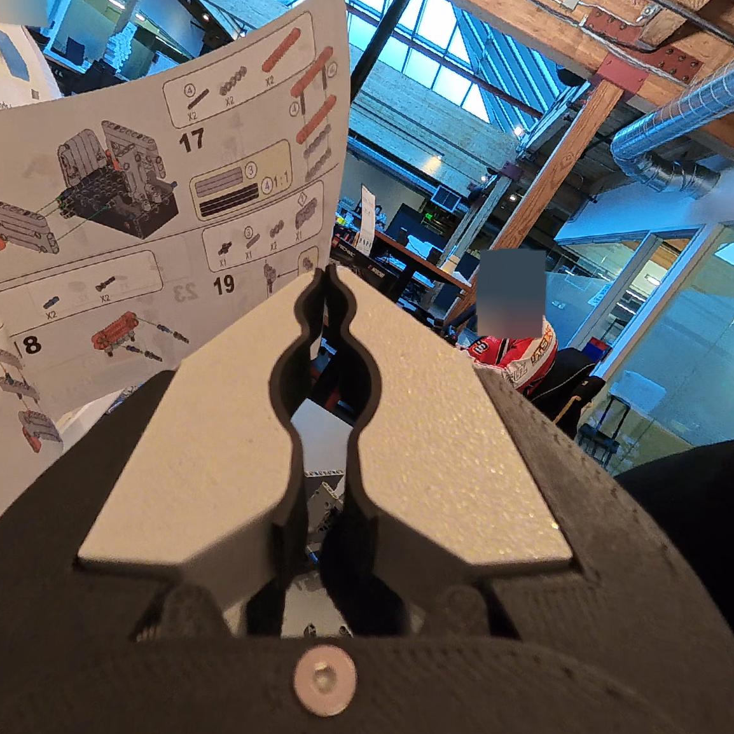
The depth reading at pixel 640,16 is 12 feet.
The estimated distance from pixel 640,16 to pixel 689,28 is 1 foot.
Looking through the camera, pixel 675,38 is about 12 feet away.
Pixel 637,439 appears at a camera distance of 14 feet.
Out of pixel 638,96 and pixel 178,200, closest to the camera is pixel 178,200.
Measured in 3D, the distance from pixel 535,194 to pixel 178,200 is 14 feet.
